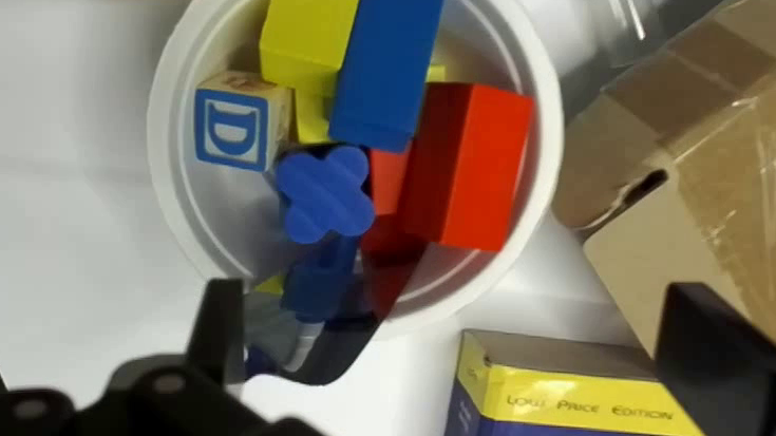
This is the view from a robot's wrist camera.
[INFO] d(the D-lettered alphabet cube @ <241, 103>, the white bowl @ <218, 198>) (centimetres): 4.4
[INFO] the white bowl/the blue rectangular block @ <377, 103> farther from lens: white bowl
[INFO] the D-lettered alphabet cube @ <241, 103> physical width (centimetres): 3.6
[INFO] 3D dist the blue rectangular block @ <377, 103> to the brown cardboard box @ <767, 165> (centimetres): 14.9
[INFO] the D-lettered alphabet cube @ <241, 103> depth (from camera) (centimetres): 27.7
